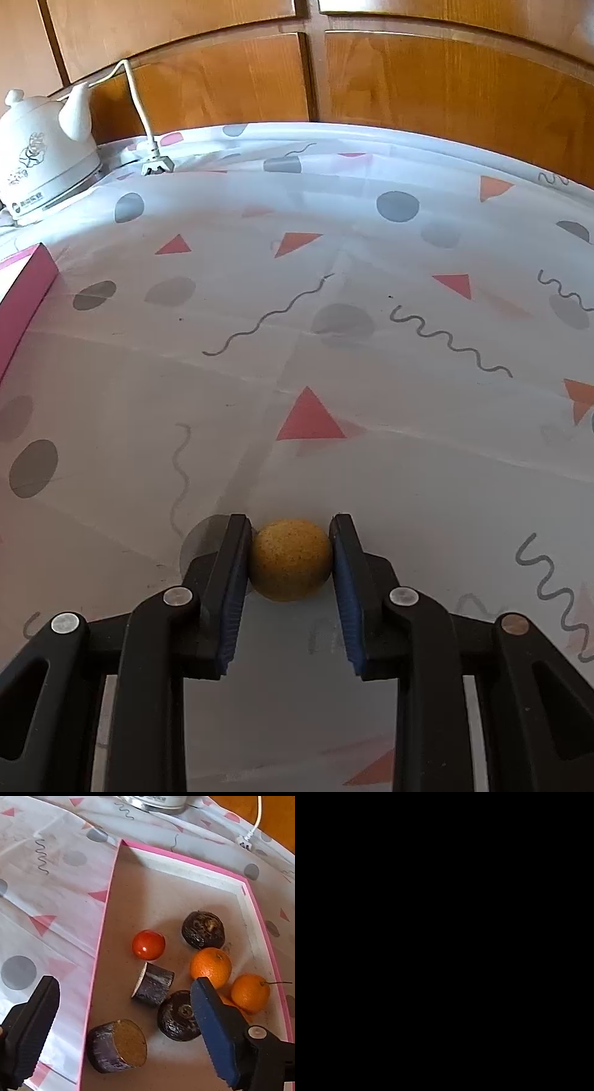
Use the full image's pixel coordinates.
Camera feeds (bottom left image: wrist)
**Question:** What's the range from the camera to the tomato at (x=148, y=944)?
**Answer:** 0.221m.

**Question:** How much is the width of the tomato at (x=148, y=944)?
**Answer:** 0.030m.

